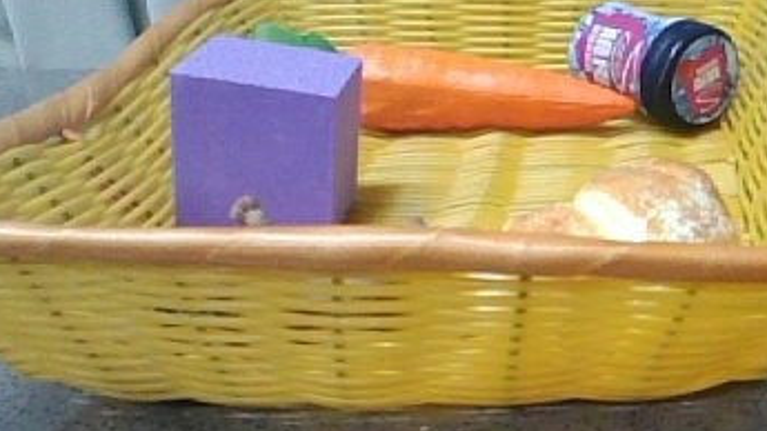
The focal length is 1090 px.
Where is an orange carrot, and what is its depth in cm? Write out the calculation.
Position in the image: (485, 89)
Endpoints: (491, 58), (491, 129)
Apparent span = 129 - 58 = 71 px
Physical span ~ 3.3 cm
Depth = focal length * physical span / apparent span = 1090 * 3.3 / 71 = 50.7 cm
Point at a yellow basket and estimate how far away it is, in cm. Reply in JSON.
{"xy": [396, 318], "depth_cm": 27.1}
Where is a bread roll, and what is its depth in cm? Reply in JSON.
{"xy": [648, 205], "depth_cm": 30.4}
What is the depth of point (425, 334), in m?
0.276
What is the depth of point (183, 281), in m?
0.263
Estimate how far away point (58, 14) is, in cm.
73.3
